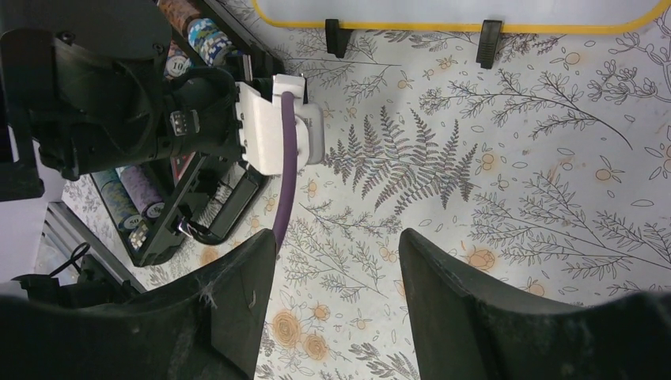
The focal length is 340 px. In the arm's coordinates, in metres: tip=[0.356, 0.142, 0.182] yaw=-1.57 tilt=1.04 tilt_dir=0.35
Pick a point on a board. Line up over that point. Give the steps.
Board: pixel (525, 20)
Going straight down, the gripper lands at: (443, 226)
Error right in the picture ≈ 0.072 m
Error up in the picture ≈ 0.150 m
Picture right, in the arm's axes = (cos(yaw), sin(yaw)) = (cos(-1.57), sin(-1.57)) = (0.001, -1.000)
Picture up, in the arm's axes = (-sin(yaw), cos(yaw)) = (1.000, 0.001)
Move = error right · picture right + error up · picture up = 0.072 · (0.001, -1.000) + 0.150 · (1.000, 0.001) = (0.150, -0.072) m
New position = tip + move = (0.356, 0.142) + (0.150, -0.072) = (0.506, 0.070) m
Length of the move = √(0.150² + (-0.072)²) = 0.166 m
Lined up before the move (within 0.02 m)? 0.166 ≥ 0.02, so no
